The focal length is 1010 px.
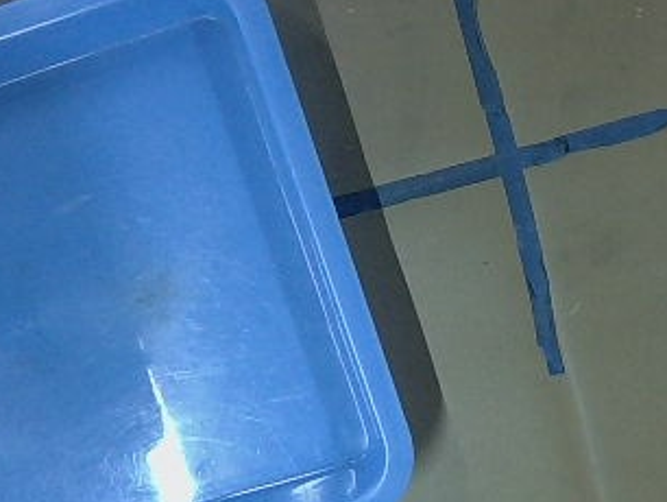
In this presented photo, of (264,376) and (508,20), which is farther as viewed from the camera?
(264,376)

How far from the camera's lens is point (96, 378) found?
1.648ft

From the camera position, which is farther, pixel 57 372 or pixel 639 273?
pixel 57 372

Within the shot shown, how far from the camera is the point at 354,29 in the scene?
459 millimetres

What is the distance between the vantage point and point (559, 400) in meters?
0.464

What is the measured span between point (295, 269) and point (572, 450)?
15.7 cm

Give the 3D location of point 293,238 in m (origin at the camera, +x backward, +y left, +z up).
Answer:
(-0.475, 0.018, 0.005)

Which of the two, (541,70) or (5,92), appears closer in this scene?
(541,70)

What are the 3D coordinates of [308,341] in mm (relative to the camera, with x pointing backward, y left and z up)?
(-481, 12, -43)

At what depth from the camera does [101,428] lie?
19.89 inches

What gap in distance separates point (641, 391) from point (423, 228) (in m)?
0.128

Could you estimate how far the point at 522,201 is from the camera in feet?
1.493

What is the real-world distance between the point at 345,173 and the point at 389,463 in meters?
0.133

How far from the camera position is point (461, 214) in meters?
0.461

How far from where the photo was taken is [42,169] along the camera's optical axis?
1.617ft

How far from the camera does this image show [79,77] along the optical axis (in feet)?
1.585

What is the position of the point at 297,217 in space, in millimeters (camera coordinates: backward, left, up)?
(-470, 16, 15)

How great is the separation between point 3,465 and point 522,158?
29.5cm

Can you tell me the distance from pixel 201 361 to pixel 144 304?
0.037 metres

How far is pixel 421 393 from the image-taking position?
47.5 centimetres

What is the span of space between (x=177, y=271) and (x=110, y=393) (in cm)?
7.0
